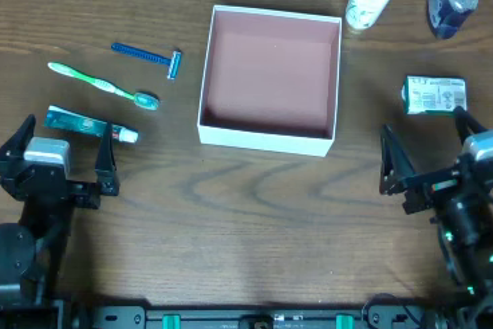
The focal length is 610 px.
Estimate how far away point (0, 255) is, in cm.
59.0
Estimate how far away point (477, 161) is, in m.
0.718
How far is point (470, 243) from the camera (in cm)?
64.9
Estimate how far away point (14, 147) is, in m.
0.708
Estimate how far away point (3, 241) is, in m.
0.596
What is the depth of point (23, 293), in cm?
58.6
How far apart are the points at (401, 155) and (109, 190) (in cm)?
34.1
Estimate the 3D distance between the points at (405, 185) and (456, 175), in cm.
5.6
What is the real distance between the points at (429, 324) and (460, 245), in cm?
13.1
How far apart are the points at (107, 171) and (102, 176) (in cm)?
1.4
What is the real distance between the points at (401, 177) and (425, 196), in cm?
3.2
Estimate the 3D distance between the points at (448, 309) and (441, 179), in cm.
16.1
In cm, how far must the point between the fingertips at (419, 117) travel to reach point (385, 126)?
5.1
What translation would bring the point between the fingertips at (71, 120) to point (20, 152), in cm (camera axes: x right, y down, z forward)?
-6.1, 3.9, -0.6
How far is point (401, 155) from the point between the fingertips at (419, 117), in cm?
7.5
